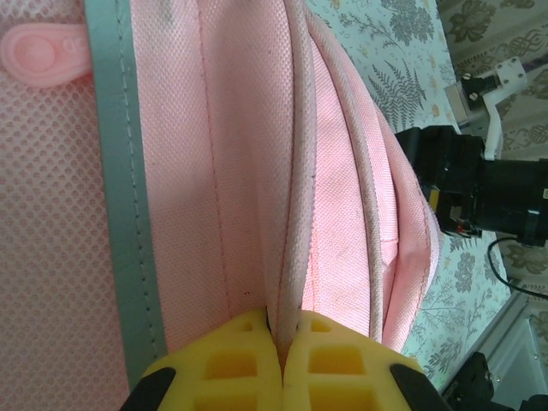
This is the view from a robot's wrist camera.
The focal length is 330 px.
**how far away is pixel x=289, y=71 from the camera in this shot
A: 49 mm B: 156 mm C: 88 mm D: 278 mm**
C: 88 mm

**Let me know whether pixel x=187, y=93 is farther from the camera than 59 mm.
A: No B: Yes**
B: Yes

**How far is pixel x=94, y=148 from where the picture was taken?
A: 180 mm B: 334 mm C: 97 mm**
C: 97 mm

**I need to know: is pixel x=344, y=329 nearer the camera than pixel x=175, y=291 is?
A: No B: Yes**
B: Yes

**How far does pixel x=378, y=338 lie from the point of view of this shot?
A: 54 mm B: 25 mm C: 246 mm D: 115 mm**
D: 115 mm

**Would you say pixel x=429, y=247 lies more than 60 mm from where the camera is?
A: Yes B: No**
A: Yes

